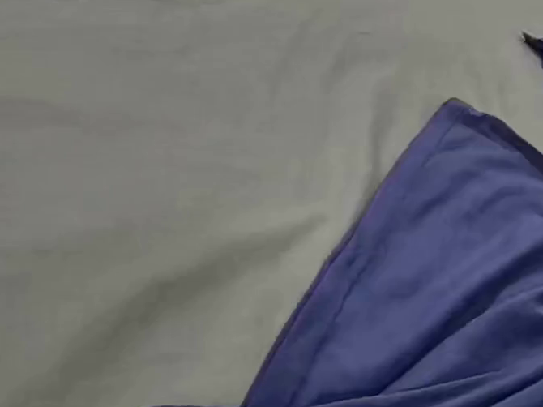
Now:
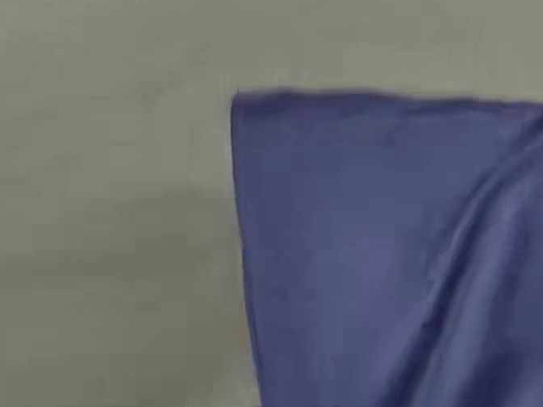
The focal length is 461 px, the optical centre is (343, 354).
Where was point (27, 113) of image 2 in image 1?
[39, 8]
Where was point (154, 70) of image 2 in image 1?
[172, 0]
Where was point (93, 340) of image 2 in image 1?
[12, 200]
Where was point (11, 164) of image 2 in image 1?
[6, 43]
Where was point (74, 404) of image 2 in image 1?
out of view
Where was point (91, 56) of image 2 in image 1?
out of view
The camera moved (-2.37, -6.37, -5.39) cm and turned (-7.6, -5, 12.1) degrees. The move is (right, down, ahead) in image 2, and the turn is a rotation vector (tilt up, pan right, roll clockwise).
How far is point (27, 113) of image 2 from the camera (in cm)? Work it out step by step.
Same point in image 1: (39, 8)
Lens distortion: too large to triangulate
Estimated depth: about 30.6 cm
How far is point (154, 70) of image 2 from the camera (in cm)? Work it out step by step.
Same point in image 1: (172, 0)
Lens distortion: too large to triangulate
Estimated depth: about 33.7 cm
